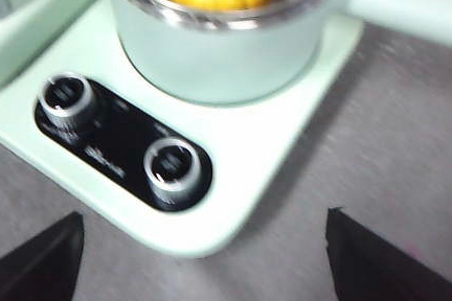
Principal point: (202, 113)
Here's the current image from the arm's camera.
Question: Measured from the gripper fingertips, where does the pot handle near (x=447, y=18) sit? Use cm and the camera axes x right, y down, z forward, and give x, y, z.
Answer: (14.3, -8.6, 15.7)

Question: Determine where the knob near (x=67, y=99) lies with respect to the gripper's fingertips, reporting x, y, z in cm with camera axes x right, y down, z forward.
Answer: (-8.8, -3.8, 17.9)

